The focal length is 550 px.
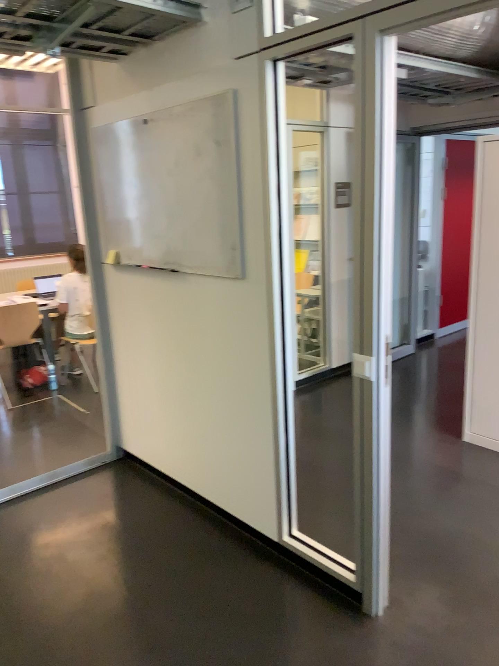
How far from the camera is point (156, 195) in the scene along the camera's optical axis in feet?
8.93

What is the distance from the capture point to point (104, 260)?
10.7 ft

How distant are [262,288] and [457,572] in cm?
148

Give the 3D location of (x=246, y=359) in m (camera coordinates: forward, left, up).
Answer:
(2.44, 0.01, -0.15)

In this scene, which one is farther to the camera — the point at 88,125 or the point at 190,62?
the point at 88,125

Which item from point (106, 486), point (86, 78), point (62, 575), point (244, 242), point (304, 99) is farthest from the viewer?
point (304, 99)

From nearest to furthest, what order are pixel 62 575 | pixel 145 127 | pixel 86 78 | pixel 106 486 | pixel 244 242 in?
pixel 244 242, pixel 62 575, pixel 145 127, pixel 86 78, pixel 106 486

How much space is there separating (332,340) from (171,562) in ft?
9.34

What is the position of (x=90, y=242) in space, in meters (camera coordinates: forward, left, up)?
(3.29, 0.94, 0.50)

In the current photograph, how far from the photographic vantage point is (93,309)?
3400 mm

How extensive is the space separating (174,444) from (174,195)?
1.37 metres

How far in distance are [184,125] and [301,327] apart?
264 centimetres

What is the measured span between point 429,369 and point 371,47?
12.1 feet

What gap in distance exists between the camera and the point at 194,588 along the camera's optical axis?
7.74ft

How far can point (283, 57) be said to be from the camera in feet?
6.72

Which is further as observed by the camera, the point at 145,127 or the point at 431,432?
the point at 431,432

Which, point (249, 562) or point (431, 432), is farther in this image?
point (431, 432)

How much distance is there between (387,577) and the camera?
232 centimetres

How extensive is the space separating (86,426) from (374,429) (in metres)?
2.66

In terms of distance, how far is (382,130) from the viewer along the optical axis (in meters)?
1.78

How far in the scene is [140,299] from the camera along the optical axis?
3.05 m

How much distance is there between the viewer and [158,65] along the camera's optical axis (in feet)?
8.41

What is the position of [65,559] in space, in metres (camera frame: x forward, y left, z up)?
(2.59, 0.86, -1.10)
